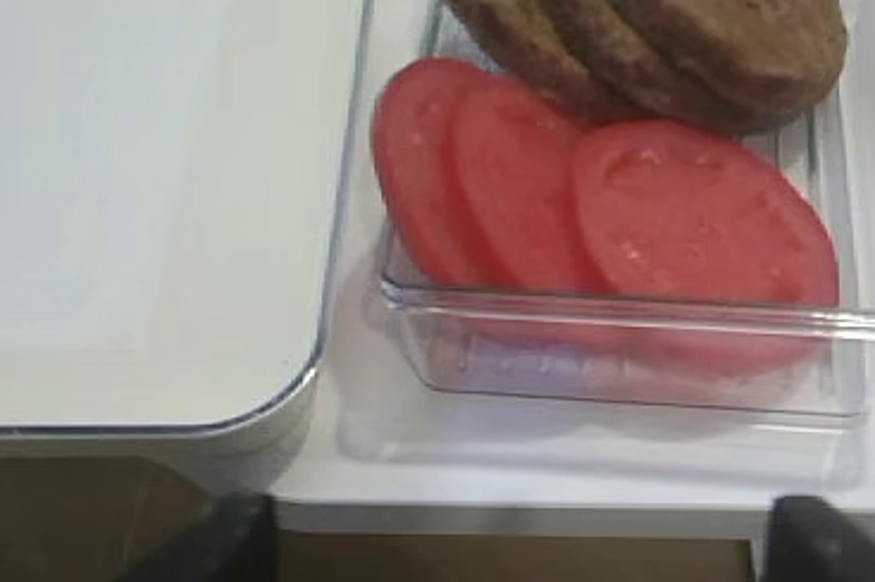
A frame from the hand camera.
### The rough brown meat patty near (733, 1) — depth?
Roughly 336 millimeters from the viewpoint.

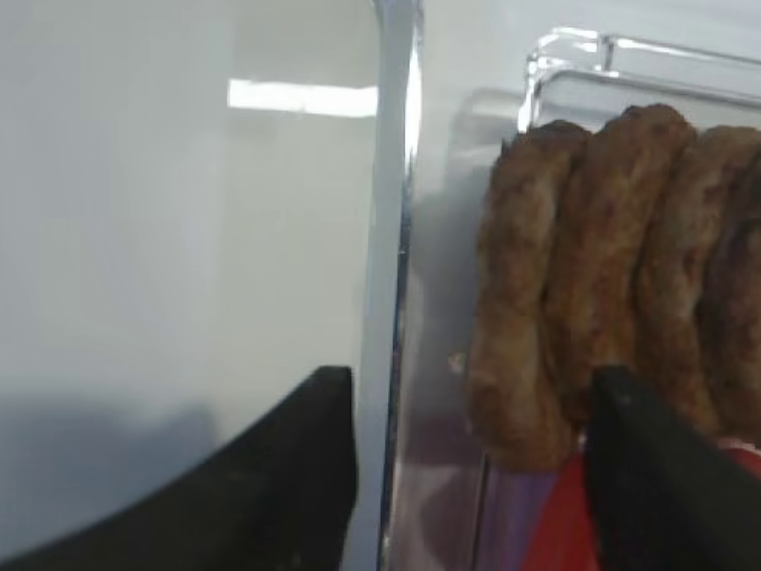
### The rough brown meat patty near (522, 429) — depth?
Roughly 161 millimeters from the viewpoint.

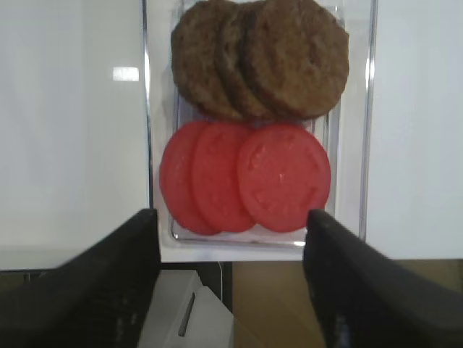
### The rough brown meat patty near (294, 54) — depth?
Roughly 233 millimeters from the viewpoint.

